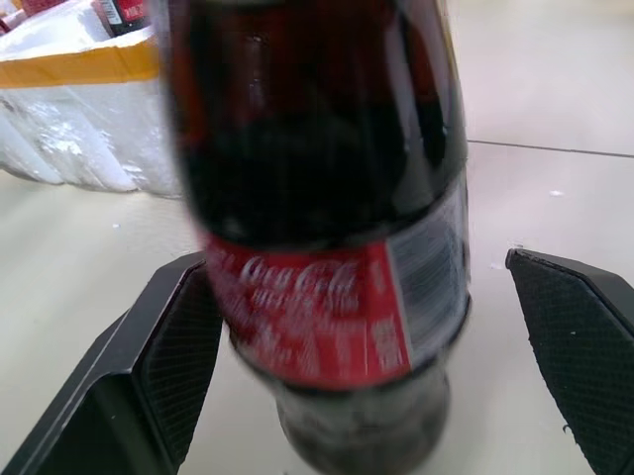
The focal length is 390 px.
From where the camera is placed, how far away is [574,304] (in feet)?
0.236

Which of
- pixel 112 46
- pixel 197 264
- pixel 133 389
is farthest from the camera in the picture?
pixel 112 46

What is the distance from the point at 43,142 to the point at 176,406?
0.267m

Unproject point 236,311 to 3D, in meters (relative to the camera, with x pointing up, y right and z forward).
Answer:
(-0.013, -0.014, 0.069)

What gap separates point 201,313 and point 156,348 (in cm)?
1.6

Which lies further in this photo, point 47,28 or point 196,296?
point 47,28

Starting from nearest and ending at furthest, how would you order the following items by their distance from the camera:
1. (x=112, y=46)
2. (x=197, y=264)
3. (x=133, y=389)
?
(x=133, y=389)
(x=197, y=264)
(x=112, y=46)

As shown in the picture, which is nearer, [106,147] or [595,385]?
[595,385]

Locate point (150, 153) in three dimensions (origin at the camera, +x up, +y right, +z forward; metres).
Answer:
(0.049, -0.095, 0.223)

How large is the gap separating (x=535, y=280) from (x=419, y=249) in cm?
4.2

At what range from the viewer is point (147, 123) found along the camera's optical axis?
0.673ft

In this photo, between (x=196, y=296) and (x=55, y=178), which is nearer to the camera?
(x=196, y=296)

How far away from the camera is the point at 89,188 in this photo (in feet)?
0.962

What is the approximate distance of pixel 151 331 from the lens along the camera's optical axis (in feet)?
0.203

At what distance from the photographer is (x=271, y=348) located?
0.224 feet

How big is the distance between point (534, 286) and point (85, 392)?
0.088 meters

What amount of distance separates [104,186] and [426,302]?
0.895 ft

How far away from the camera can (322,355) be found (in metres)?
0.065

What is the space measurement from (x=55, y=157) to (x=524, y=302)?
298 millimetres

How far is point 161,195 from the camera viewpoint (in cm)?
26.1

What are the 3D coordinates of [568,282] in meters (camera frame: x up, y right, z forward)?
(-0.009, 0.049, 0.074)

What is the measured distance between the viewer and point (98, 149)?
0.240 meters

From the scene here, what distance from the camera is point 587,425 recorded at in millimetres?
67
